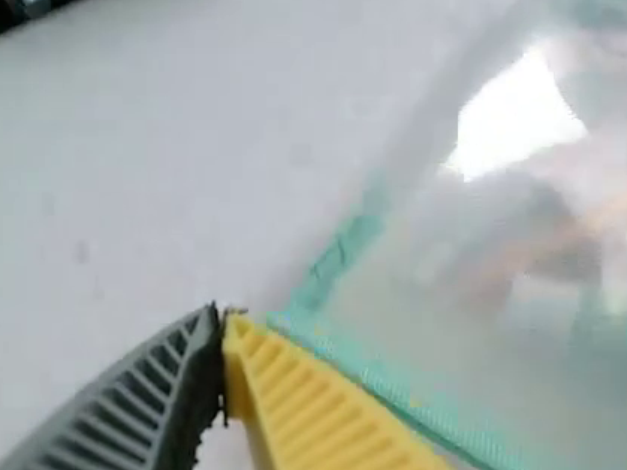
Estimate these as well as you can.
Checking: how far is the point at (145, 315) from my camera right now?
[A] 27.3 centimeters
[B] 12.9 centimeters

A

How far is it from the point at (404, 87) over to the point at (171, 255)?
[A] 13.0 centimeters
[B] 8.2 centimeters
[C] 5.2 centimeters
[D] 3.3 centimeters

A

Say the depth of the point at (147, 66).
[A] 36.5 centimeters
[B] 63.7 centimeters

A

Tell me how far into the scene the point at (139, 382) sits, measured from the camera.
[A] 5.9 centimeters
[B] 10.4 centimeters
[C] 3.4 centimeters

B

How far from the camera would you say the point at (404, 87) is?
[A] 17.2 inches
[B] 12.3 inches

B

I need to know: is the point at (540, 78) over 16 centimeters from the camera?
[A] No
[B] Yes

B

